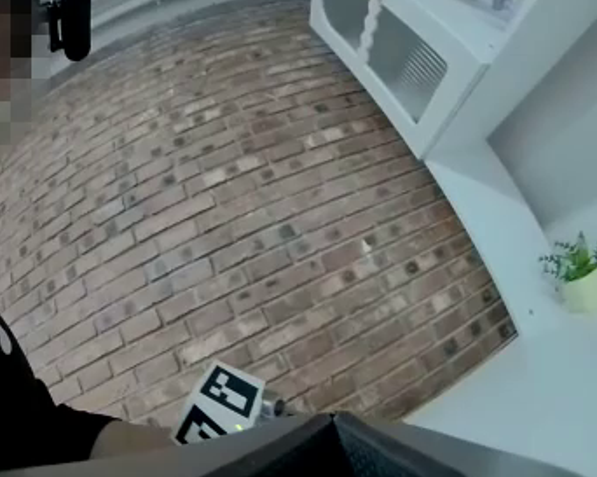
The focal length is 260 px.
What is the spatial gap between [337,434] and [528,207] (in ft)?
2.649

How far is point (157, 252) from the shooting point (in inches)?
26.30

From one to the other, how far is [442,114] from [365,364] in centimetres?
59.0

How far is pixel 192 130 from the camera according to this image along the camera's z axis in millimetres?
806

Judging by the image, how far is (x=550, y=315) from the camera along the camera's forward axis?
0.456 meters

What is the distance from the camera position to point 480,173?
60.5 centimetres

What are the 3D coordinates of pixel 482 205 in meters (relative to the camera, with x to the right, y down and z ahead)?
(0.453, -0.097, 0.572)

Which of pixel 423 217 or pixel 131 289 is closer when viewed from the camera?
pixel 131 289

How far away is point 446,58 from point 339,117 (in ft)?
1.426

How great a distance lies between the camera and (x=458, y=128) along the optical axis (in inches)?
21.03

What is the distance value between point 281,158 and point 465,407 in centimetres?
75.2

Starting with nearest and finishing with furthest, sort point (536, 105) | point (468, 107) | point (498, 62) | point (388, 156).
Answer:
point (498, 62) → point (468, 107) → point (536, 105) → point (388, 156)

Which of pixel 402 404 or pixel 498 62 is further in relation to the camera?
pixel 402 404

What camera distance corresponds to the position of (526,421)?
224 millimetres

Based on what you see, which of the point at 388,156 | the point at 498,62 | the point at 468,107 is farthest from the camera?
the point at 388,156

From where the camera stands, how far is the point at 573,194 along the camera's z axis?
0.475 m

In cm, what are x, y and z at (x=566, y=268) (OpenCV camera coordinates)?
(57.2, 4.1, 40.1)

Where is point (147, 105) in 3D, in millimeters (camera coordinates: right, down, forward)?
(-526, -469, 851)

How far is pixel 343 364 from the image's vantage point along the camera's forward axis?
573mm

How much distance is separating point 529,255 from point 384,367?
1.565ft

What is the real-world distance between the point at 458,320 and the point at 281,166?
650mm

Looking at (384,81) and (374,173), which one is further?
(374,173)

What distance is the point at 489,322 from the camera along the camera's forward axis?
60.4 centimetres
